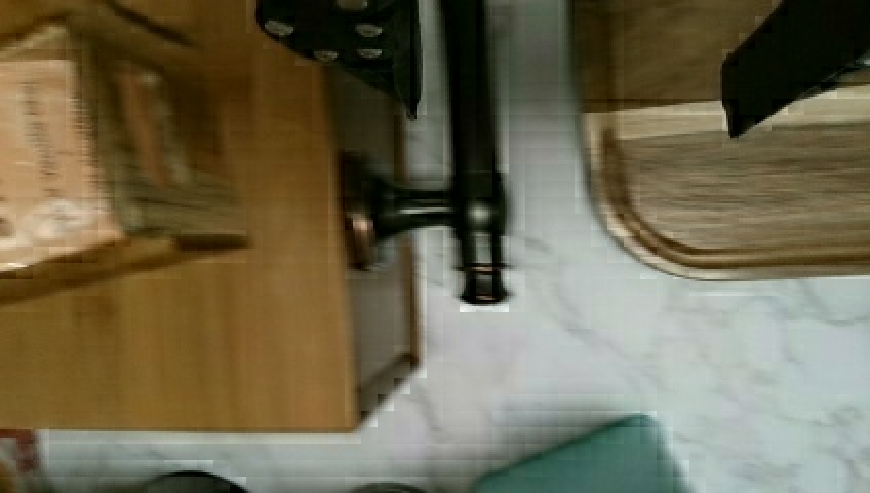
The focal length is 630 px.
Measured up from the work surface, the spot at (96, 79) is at 18.5 centimetres.
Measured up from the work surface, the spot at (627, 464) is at 2.0 centimetres.
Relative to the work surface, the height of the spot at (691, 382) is 0.0 centimetres.
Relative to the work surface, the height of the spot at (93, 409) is 12.4 centimetres.
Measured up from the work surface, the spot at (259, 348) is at 12.6 centimetres.
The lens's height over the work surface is 34.9 centimetres.
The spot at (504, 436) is 0.0 centimetres above the work surface.
